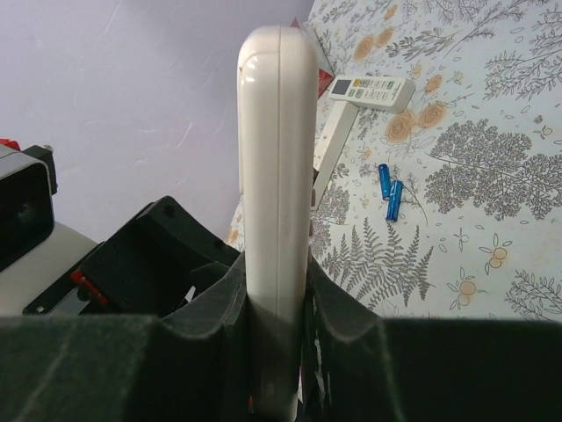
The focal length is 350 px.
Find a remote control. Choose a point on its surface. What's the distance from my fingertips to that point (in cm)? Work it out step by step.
Where the fingertips would meet: pixel (278, 259), depth ≈ 14.9 cm
Remote control: pixel (277, 176), depth ≈ 7.6 cm
Ahead = object depth - fingertip depth = 7.6 - 14.9 = -7.3 cm
Right of the fingertips ≈ 0.0 cm
Down from the fingertips ≈ -2.8 cm
Total distance = √(ahead² + right² + down²) = √((-7.3)² + 0.0² + (-2.8)²) = 7.8 cm
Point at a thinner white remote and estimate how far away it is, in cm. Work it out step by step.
Location: (369, 88)
Edges: (370, 108), (372, 76)
Span in the image = √((372 - 370)² + (108 - 76)²) = 32 px
Physical span ≈ 4.1 cm
Depth = focal length × physical span / span in the image = 350 × 4.1 / 32 = 44.8 cm
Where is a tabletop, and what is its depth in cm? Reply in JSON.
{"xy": [492, 105], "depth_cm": 30.3}
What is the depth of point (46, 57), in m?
0.564
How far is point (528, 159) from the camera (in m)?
0.264
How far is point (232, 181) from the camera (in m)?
0.740
